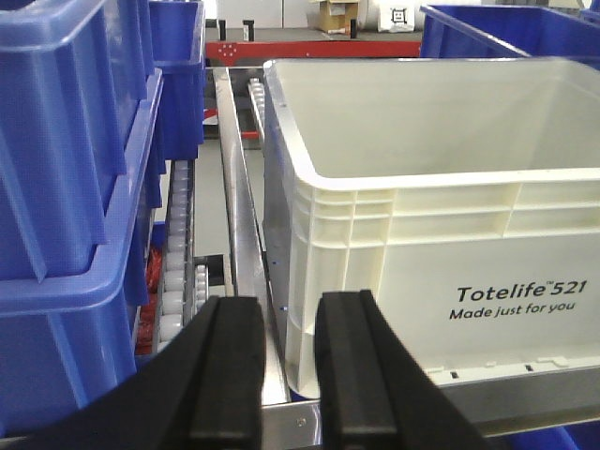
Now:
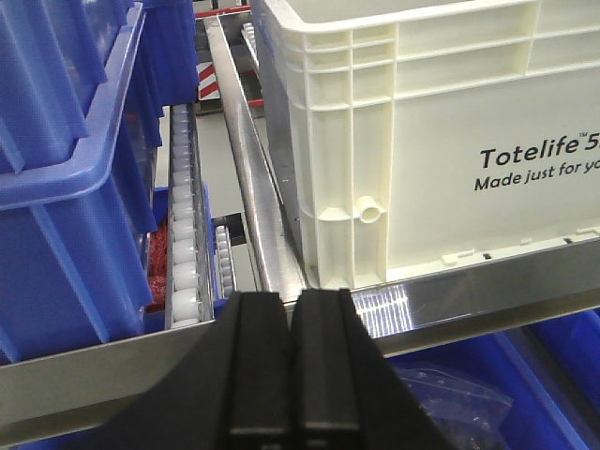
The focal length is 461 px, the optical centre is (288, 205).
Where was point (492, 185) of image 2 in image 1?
[465, 316]
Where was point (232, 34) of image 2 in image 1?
[239, 86]
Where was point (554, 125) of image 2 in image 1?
[525, 273]
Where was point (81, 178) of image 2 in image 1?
[97, 292]
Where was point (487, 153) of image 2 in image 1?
[463, 290]
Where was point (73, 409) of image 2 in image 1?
out of view
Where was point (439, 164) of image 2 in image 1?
[420, 296]
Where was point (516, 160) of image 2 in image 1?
[488, 298]
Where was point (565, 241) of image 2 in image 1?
[527, 368]
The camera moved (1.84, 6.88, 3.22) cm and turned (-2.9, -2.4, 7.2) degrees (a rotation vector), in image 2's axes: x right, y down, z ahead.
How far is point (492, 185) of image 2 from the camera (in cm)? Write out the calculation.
In image 1: (465, 316)
Lens distortion: small
With the camera's turn undone = (465, 316) rotated by (2.9, 2.4, -7.2) degrees = (497, 269)
Shift in y = 269 - 185 = 84 px
Pixels from centre = 269 - 205 = 64 px
Depth = (focal length × move down - pixels from centre × move ahead) / shift = (461 × 6.88 - 64 × 3.22) / 84 = (3171.68 - 206.08) / 84 = 2965.6 / 84 = 35.3 cm
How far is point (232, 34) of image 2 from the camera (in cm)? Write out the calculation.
In image 1: (239, 86)
Lens distortion: small
With the camera's turn undone = (239, 86) rotated by (2.9, 2.4, -7.2) degrees = (242, 67)
Shift in y = 67 - 34 = 33 px
Pixels from centre = 67 - 205 = -138 px
Depth = (focal length × move down - pixels from centre × move ahead) / shift = (461 × 6.88 - (-138) × 3.22) / 33 = (3171.68 - (-444.36)) / 33 = 3616.04 / 33 = 109.6 cm
